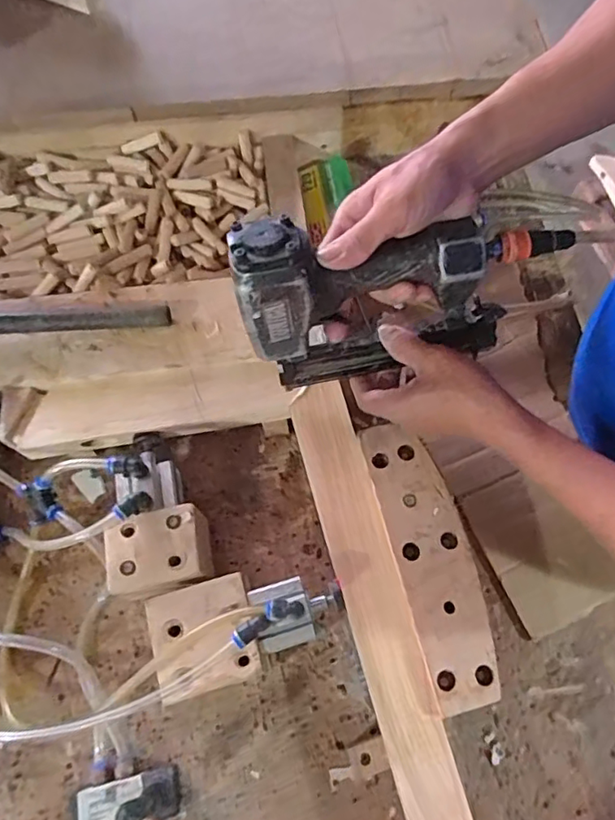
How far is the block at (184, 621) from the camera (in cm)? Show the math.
Edges: (189, 586), (214, 691)
Physical size ≈ 8.7 cm
Size in the image = √((214 - 189)² + (691 - 586)²) = 108 px
Focal length ≈ 570 px
Distance from the camera = focal length × physical size / size in the image = 570 × 8.7 / 108 = 45.9 cm
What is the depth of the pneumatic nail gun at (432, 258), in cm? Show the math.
Edges: (227, 241), (576, 241)
Physical size ≈ 29.3 cm
Size in the image = 576 - 227 = 349 px
Distance from the camera = focal length × physical size / size in the image = 570 × 29.3 / 349 = 47.9 cm
